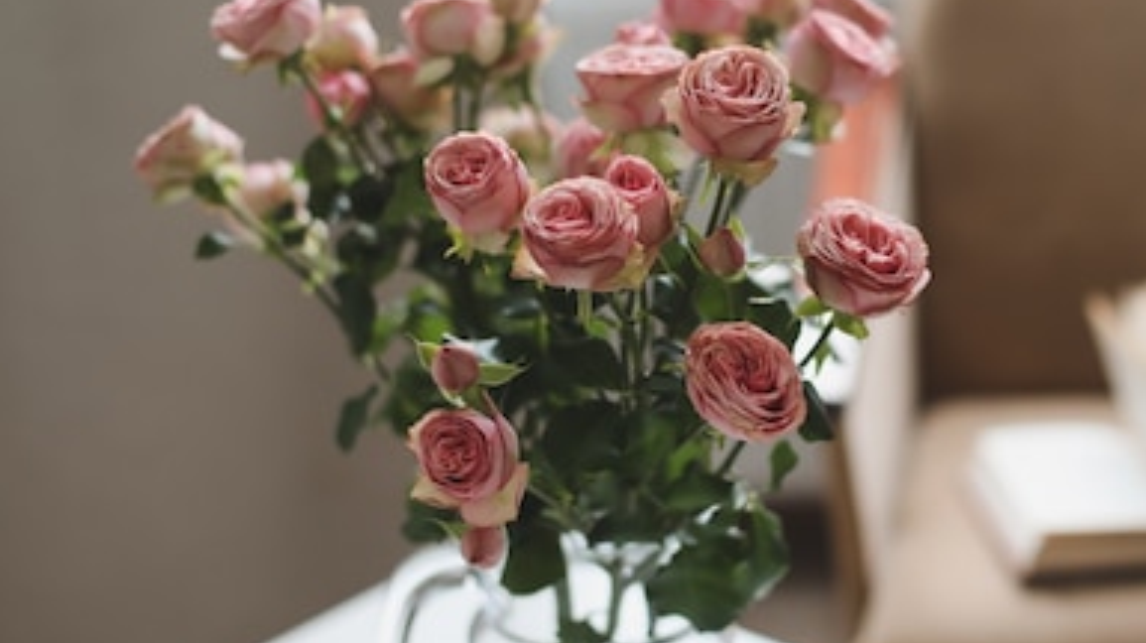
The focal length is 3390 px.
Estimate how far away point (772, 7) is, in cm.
154.6
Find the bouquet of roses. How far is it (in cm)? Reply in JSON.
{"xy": [570, 254], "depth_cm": 139.1}
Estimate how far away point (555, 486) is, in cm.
148.3
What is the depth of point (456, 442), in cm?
141.6
